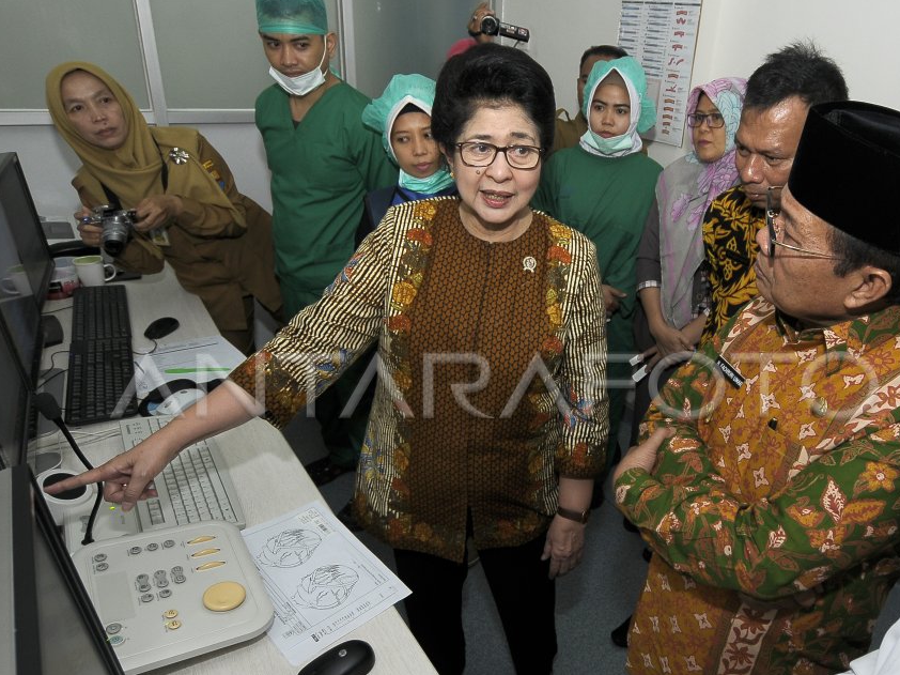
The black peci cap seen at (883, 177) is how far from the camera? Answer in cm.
Roughly 88.2 cm.

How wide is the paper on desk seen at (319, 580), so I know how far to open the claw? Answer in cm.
Roughly 18.0 cm.

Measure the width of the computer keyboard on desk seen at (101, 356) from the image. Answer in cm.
Roughly 12.8 cm.

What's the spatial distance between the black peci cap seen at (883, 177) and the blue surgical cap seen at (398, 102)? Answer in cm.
Roughly 129.9 cm.

